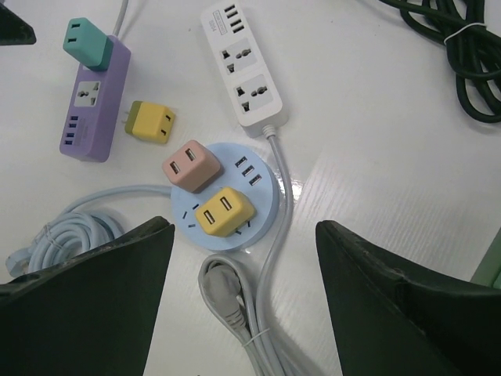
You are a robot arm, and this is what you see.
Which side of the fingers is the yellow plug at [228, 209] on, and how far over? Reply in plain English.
From here, 14 mm left.

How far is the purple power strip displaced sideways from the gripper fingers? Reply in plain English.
It comes to 181 mm left.

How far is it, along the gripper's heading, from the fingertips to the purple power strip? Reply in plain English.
The purple power strip: 235 mm.

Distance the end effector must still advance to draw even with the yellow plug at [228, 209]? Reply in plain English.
The yellow plug at [228, 209] is 65 mm ahead.

